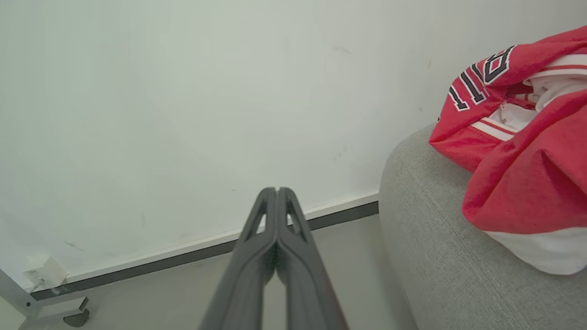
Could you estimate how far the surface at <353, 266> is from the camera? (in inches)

~26.7 inches

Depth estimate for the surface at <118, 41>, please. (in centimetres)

~57.2 centimetres

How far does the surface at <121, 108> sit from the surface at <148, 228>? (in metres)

~0.349 metres

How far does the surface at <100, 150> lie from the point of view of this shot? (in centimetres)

~68.1 centimetres

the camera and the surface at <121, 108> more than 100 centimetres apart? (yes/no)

No

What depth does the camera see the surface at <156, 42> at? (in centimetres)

~57.7 centimetres

